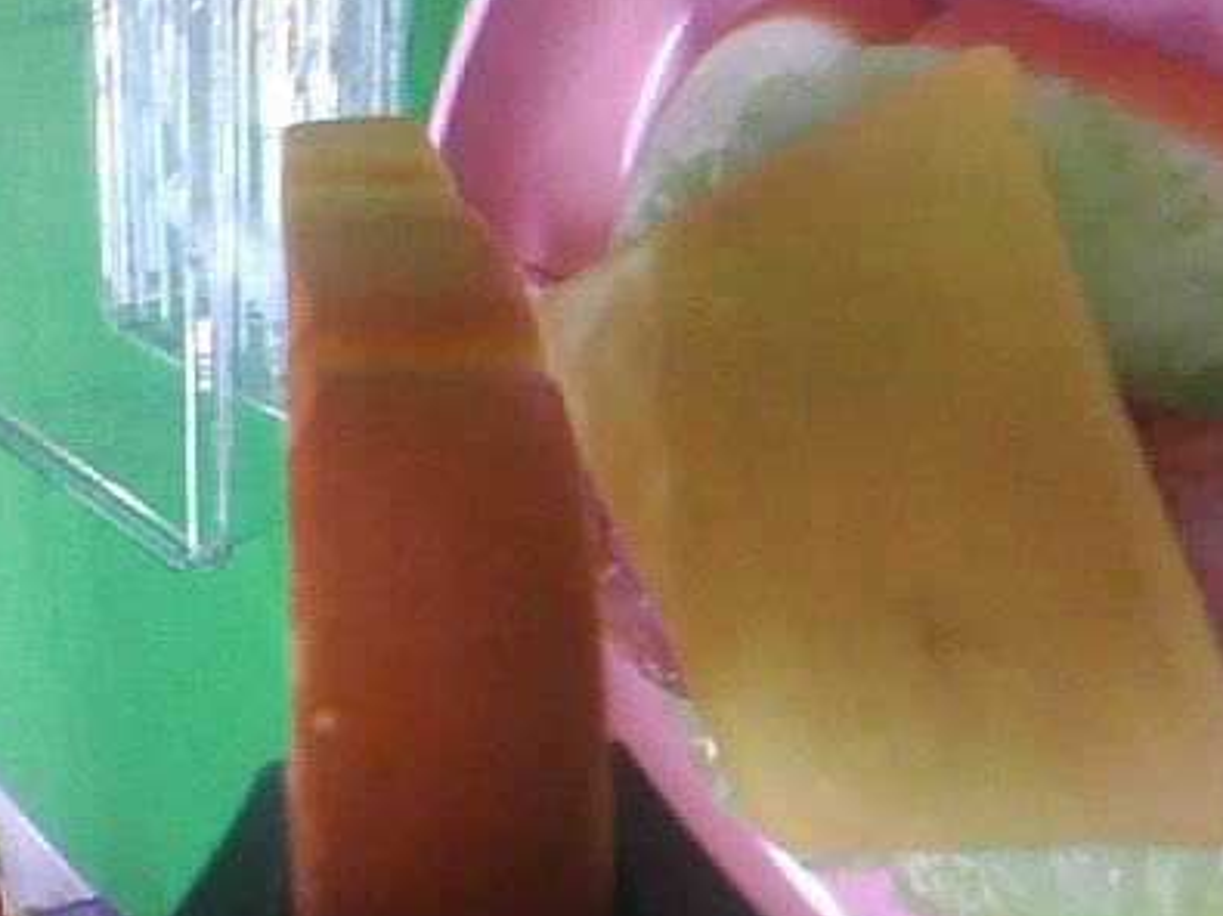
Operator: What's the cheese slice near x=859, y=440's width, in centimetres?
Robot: 5.0 centimetres
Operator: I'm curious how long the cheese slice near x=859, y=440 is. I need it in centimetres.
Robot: 7.5 centimetres
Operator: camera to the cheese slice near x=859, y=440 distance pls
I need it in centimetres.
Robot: 16.0 centimetres
